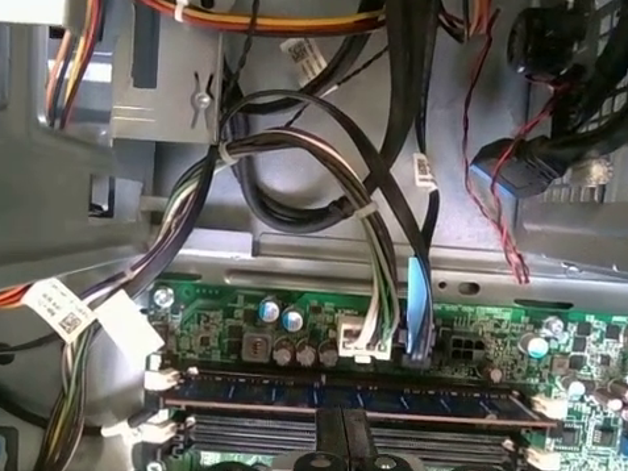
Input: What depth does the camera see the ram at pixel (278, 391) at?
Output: roughly 7.5 in
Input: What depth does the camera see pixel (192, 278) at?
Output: roughly 8.4 in
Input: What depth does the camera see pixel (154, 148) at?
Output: roughly 8.1 in
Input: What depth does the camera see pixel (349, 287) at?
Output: roughly 8.5 in
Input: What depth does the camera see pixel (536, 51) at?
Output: roughly 7.2 in
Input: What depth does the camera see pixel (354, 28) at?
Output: roughly 6.3 in
